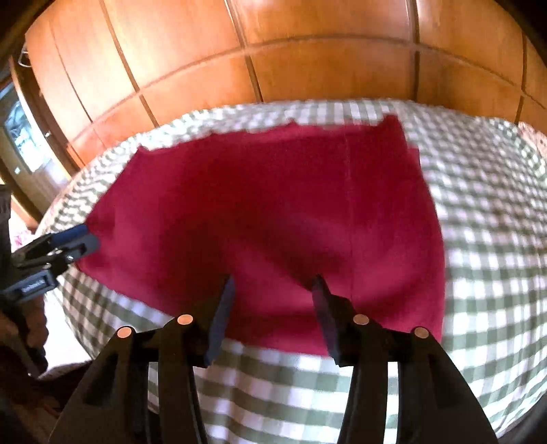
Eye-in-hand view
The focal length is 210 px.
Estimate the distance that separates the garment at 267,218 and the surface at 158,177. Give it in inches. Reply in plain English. Looks like 7.5 in.
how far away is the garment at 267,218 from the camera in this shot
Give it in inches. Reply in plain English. Maybe 7.1 in.
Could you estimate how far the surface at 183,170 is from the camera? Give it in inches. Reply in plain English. 10.2 in.
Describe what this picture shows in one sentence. Black robot grippers are near a dark red piece of cloth spread on a green-and-white checked surface, with orange-brown panels behind it.
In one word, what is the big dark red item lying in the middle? Cloth
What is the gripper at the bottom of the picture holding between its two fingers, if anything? Nothing, its fingers are open
